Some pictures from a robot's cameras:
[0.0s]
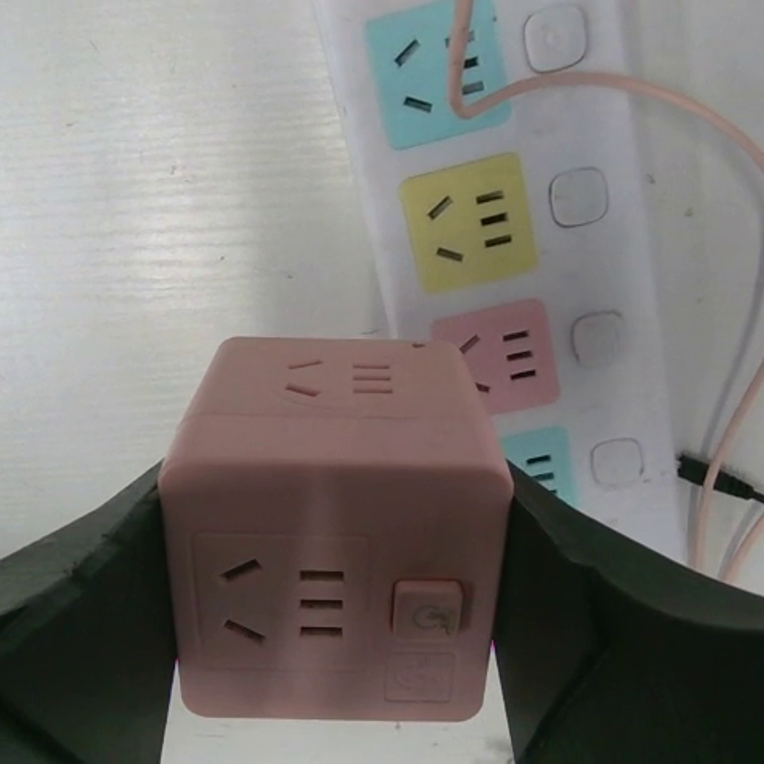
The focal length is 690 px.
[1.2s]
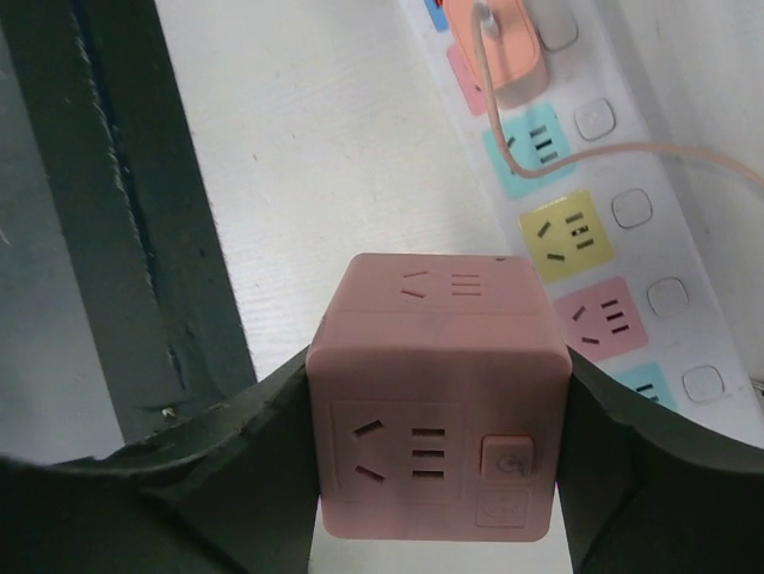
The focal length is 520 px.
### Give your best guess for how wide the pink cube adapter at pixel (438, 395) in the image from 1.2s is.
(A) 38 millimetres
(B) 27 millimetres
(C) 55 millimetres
C

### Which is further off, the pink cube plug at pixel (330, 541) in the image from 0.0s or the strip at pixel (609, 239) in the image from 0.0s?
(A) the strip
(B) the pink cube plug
A

